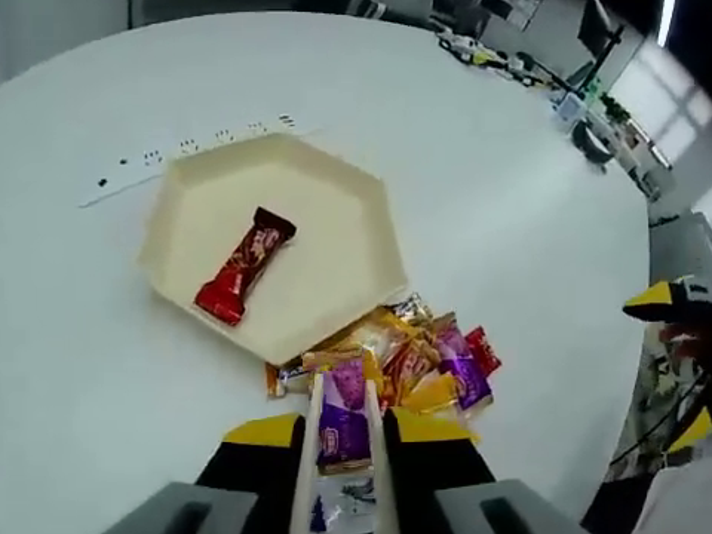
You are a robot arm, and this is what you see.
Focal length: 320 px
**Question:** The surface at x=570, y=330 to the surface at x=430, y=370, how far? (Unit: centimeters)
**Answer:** roughly 23.3 cm

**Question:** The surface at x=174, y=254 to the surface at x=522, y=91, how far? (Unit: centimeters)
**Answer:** roughly 128.3 cm

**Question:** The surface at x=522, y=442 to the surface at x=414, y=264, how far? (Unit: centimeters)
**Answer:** roughly 20.3 cm

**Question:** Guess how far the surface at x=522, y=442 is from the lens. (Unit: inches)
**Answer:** Around 8.9 in.

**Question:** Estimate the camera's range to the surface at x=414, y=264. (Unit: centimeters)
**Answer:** It's about 29.2 cm away.

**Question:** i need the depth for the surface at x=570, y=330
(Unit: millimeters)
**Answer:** 323 mm.

